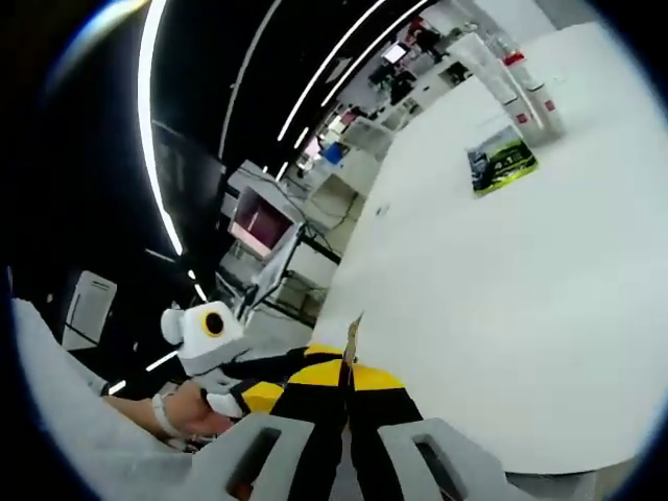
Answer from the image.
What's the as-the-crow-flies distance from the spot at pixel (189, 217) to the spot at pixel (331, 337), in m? 0.814 m
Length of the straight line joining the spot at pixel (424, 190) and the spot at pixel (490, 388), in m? 0.394 m
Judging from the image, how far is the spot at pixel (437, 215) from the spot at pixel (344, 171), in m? 2.659 m
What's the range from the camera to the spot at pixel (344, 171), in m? 2.754 m
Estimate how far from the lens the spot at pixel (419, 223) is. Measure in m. 0.381 m
